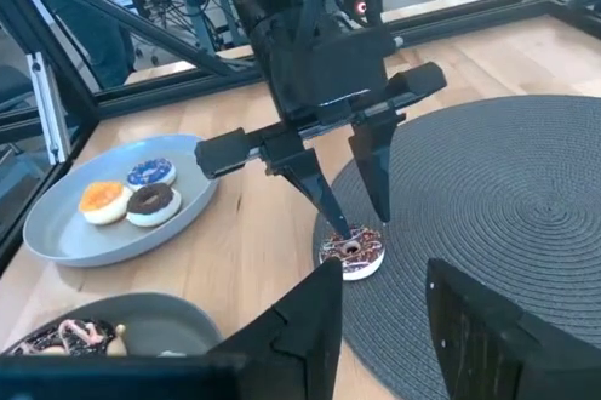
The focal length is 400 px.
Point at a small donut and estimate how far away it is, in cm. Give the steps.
Pixel: (155, 170)
Edges: (128, 176), (174, 169)
Size in the image = √((174 − 128)² + (176 − 169)²) = 47 px
Physical size ≈ 4.7 cm
Distance = focal length × physical size ÷ size in the image = 400 × 4.7 ÷ 47 = 40.0 cm
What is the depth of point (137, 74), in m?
0.648
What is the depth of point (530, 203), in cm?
31.5
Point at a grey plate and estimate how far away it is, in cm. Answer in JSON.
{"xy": [75, 243], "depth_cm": 37.2}
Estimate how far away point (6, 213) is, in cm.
185.1
